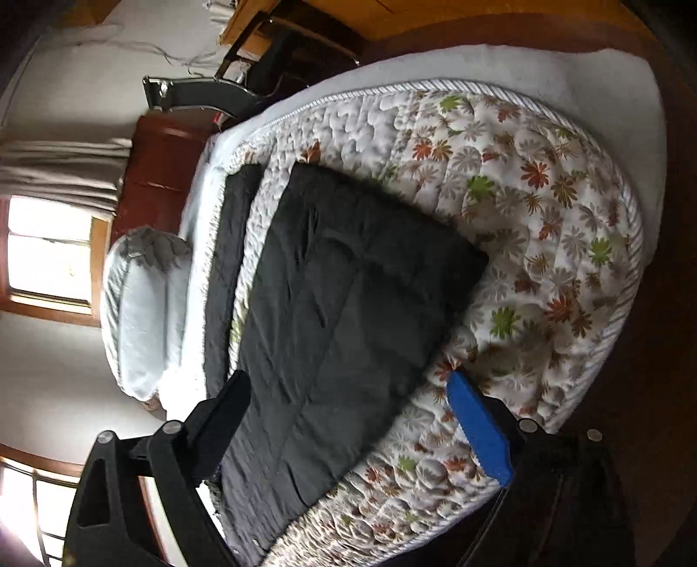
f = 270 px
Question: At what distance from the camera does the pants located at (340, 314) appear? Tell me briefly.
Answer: Estimated at 6.4 inches.

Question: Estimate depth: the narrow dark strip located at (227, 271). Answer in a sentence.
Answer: That's 16.4 inches.

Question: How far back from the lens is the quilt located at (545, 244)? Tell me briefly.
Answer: Looks like 3.4 inches.

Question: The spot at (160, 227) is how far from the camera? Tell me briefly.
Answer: Roughly 60.6 inches.

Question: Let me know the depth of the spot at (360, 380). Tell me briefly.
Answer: Estimated at 5.9 inches.

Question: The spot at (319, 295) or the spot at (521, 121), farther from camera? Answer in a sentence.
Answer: That's the spot at (319, 295).

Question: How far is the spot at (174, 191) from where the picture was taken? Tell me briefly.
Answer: Roughly 58.9 inches from the viewpoint.

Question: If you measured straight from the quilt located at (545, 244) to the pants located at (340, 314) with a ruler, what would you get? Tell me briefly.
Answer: About 4.7 inches.

